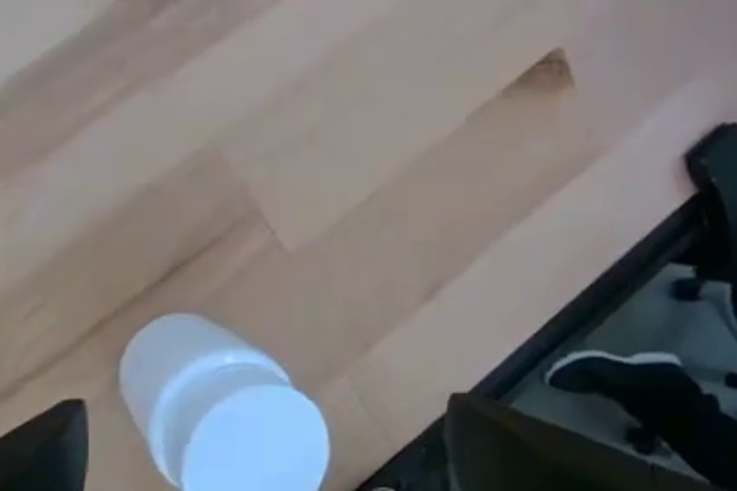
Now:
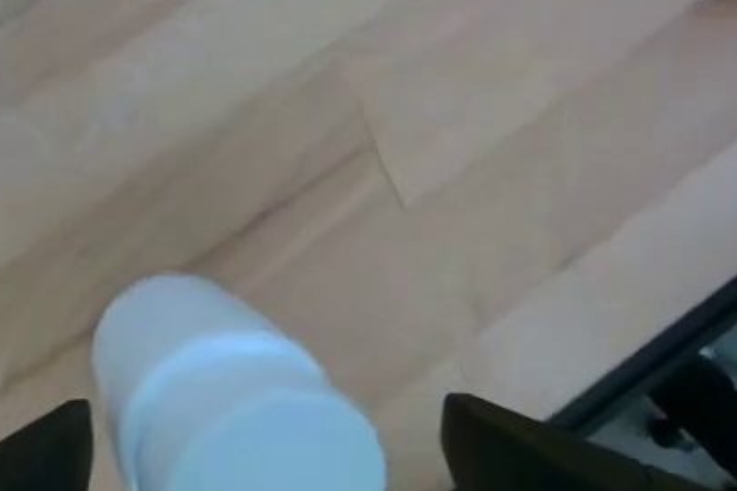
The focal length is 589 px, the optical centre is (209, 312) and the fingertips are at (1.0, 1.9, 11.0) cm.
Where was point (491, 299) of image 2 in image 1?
[373, 324]
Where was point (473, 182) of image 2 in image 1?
[344, 232]
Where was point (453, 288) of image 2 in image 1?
[338, 318]
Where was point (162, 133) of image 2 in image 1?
[84, 213]
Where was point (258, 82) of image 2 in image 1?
[157, 170]
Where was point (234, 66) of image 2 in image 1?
[137, 160]
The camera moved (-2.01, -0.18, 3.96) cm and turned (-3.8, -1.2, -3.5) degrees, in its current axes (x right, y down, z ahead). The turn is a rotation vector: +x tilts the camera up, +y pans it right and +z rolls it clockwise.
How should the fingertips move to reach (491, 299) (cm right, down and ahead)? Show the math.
Same point in image 1: (373, 324)
Lens distortion: small
With the camera's turn undone = (373, 324) rotated by (3.8, 1.2, 3.5) degrees = (387, 295)
Shift in x = 387 - 491 = -104 px
Pixels from centre = 387 - 209 = 178 px
Depth = (focal length * move right - pixels from centre * move ahead) / shift = (589 * (-2.01) - 178 * 3.96) / (-104) = (-1183.89 - 704.88) / (-104) = -1888.77 / (-104) = 18.2 cm
Right of the camera = (x - centre x) * depth / focal length = (491 - 209) * 18.2 / 589 = 8.7 cm
Down from the camera = (y - centre y) * depth / focal length = (299 - 312) * 18.2 / 589 = -0.4 cm
From the fingertips = (right, down, depth) - fingertips = (8.7, -0.4, 18.2) - (1.0, 1.9, 11.0) = (7.7, -2.3, 7.2) cm
Is that point where the fingertips would close? no
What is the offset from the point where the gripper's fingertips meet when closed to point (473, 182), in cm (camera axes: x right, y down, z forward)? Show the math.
Same point in image 1: (344, 232)
Lens distortion: small
With the camera's turn undone = (344, 232) rotated by (3.8, 1.2, 3.5) degrees = (365, 200)
Shift in x = 365 - 473 = -108 px
Pixels from centre = 365 - 209 = 156 px
Depth = (focal length * move right - pixels from centre * move ahead) / shift = (589 * (-2.01) - 156 * 3.96) / (-108) = (-1183.89 - 617.76) / (-108) = -1801.65 / (-108) = 16.7 cm
Right of the camera = (x - centre x) * depth / focal length = (473 - 209) * 16.7 / 589 = 7.5 cm
Down from the camera = (y - centre y) * depth / focal length = (182 - 312) * 16.7 / 589 = -3.7 cm
From the fingertips = (right, down, depth) - fingertips = (7.5, -3.7, 16.7) - (1.0, 1.9, 11.0) = (6.5, -5.6, 5.7) cm
Is that point where the fingertips would close? no
